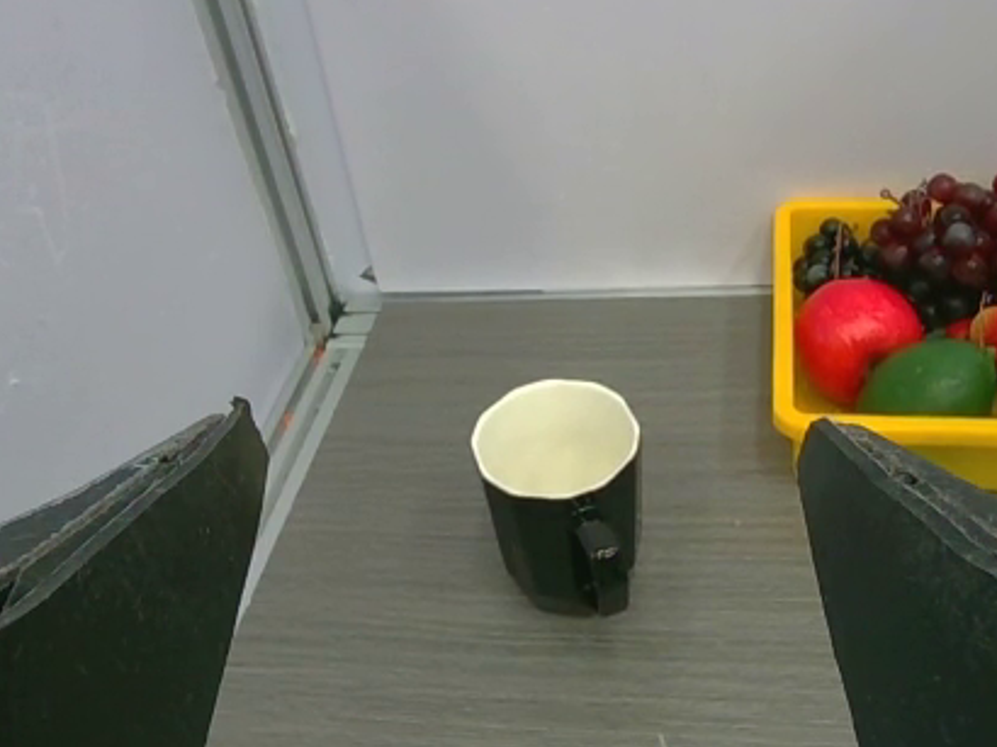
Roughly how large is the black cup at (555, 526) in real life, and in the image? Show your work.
Actual span ≈ 12.1 cm
Opposite edges: (555, 380), (555, 611)
Apparent span = 611 − 380 = 231 px
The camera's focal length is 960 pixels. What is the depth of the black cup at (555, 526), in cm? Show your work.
Distance from the camera = focal length × actual span / apparent span = 960 × 12.1 / 231 = 50.3 cm
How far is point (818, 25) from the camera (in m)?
0.635
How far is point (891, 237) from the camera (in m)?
0.640
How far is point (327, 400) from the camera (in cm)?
69.2
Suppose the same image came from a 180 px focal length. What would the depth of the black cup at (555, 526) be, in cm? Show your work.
Distance from the camera = focal length × actual span / apparent span = 180 × 12.1 / 231 = 9.4 cm
